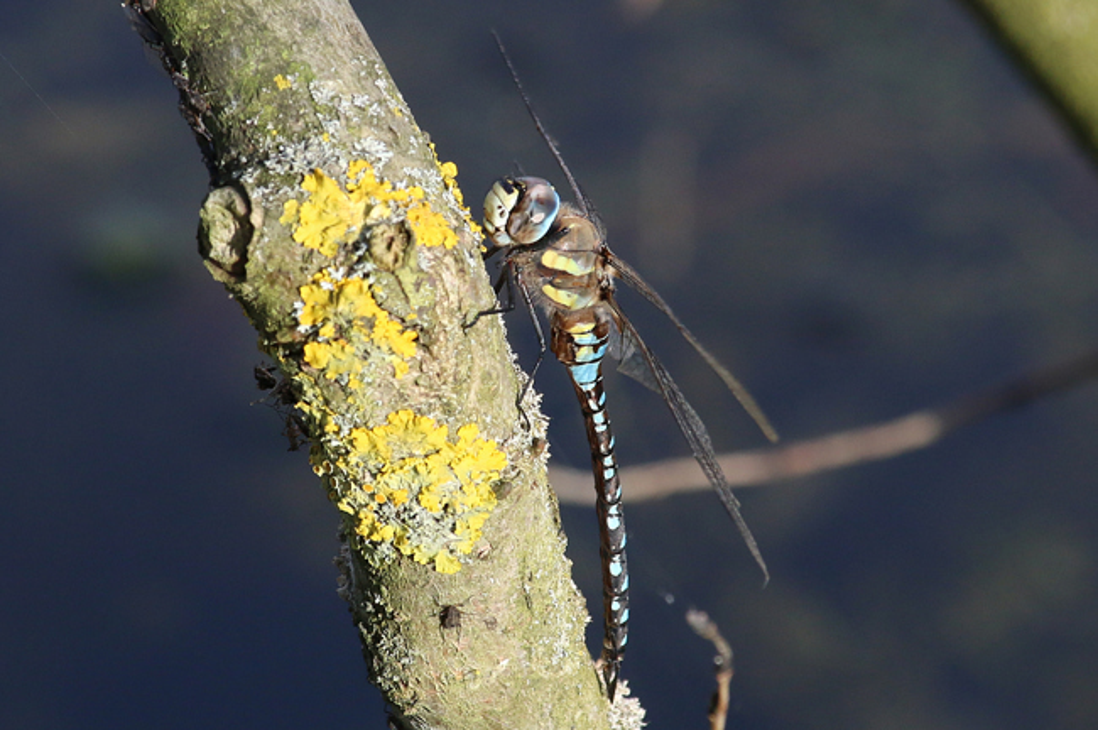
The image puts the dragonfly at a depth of 15.7 centimetres.
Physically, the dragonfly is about 8.7 centimetres in length.
